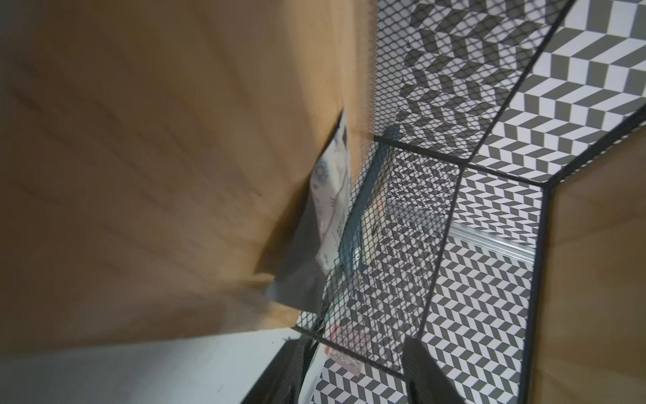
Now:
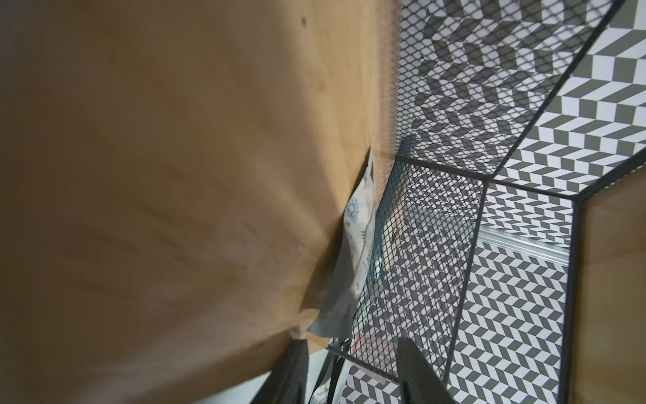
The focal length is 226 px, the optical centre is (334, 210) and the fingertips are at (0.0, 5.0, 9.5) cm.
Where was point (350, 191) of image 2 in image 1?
[318, 151]
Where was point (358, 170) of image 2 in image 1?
[329, 131]
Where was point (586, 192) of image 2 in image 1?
[555, 178]
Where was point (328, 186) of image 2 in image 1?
[290, 129]
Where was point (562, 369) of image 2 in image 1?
[525, 361]
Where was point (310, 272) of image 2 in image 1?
[269, 230]
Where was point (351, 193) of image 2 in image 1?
[320, 153]
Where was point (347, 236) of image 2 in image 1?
[313, 199]
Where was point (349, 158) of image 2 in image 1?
[318, 110]
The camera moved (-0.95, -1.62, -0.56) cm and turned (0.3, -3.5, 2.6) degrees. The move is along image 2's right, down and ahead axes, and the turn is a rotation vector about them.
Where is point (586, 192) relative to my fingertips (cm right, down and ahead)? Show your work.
Same point in image 1: (555, 178)
Lens distortion: small, but non-square pixels can throw off triangulation
Estimated depth ≈ 17.0 cm
Right of the camera ≈ 19.1 cm
Down from the camera ≈ -1.4 cm
Offset = (right, down, depth) - fingertips = (19.1, -1.4, 17.0) - (0.0, 5.0, 9.5) = (19.1, -6.4, 7.5) cm
Between the fingers? no
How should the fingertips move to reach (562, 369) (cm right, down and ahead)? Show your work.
Same point in image 1: (525, 361)
Lens distortion: small
Without the rotation = (525, 361) rotated by (-0.3, 3.5, -2.6) degrees = (558, 362)
Shift in y = 362 - 369 = -7 px, too small to triangulate
Estimated depth ≈ 14.6 cm
Right of the camera ≈ 14.8 cm
Down from the camera ≈ 9.7 cm
Offset = (right, down, depth) - fingertips = (14.8, 9.7, 14.6) - (0.0, 5.0, 9.5) = (14.8, 4.7, 5.1) cm
Between the fingers? no
